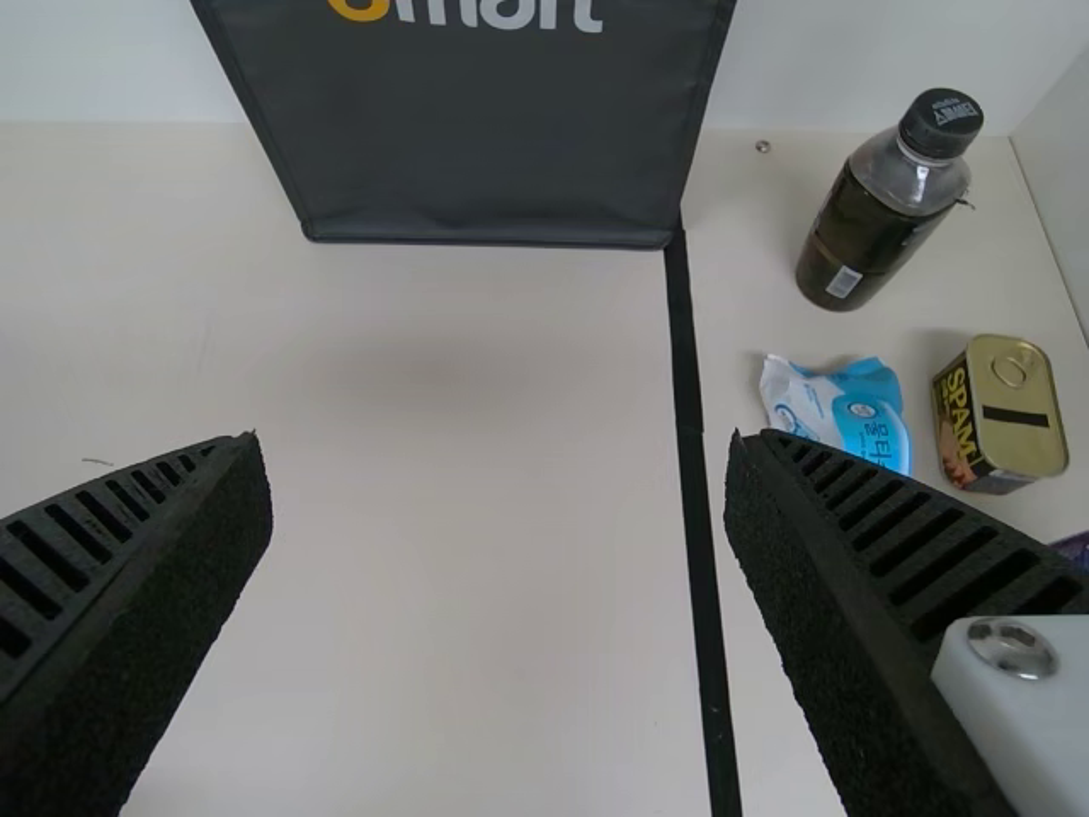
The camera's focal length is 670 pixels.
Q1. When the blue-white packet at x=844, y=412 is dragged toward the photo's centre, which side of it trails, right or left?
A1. right

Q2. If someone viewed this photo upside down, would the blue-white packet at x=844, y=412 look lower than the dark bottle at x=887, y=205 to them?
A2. no

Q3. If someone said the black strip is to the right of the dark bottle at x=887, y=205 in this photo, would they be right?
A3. no

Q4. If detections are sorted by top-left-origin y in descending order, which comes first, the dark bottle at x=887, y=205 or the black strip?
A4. the black strip

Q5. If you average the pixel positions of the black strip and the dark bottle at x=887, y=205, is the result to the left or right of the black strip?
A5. right

